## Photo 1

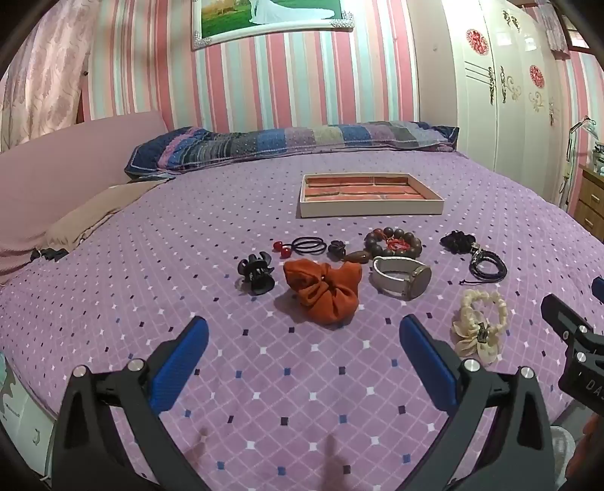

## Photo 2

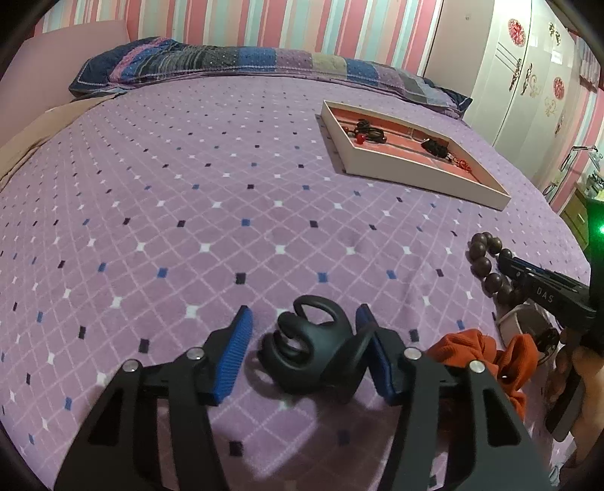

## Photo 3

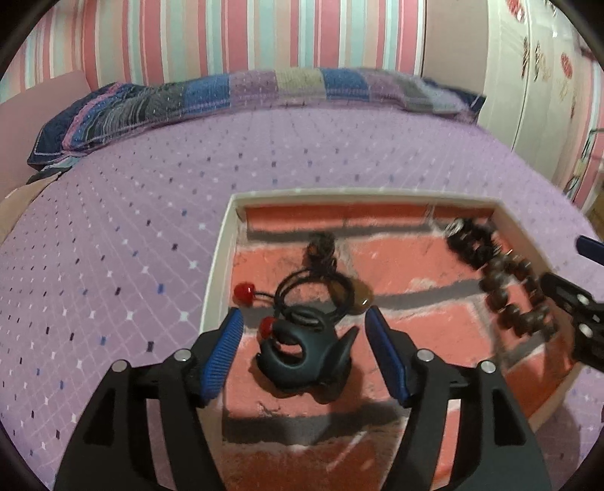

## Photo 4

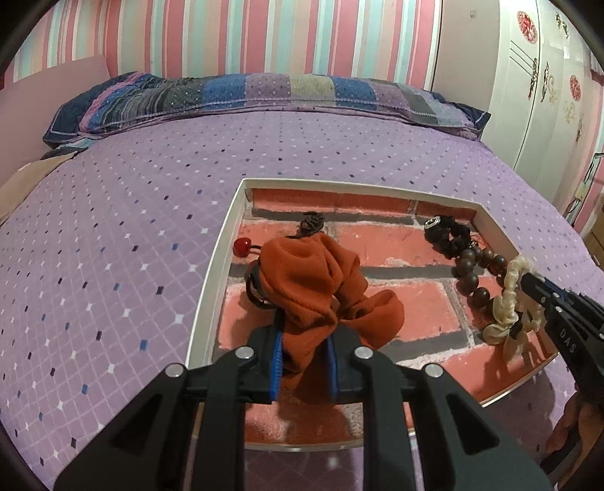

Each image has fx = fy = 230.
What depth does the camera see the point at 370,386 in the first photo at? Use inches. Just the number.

7.2

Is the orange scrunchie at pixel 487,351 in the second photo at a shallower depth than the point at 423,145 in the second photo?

Yep.

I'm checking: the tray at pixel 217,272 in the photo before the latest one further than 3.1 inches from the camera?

Yep.

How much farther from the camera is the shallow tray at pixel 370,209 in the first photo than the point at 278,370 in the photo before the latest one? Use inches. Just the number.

14.8

